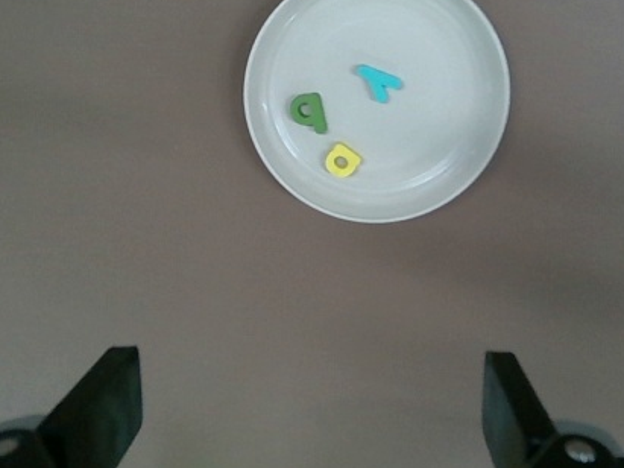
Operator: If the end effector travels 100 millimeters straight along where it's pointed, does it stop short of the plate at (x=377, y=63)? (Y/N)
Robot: Y
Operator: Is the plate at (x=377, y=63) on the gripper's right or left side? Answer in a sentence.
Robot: The plate at (x=377, y=63) is positioned to the gripper's right.
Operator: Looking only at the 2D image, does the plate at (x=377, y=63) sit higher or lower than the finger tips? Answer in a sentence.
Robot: In the 2D image, the plate at (x=377, y=63) appears higher than the finger tips.
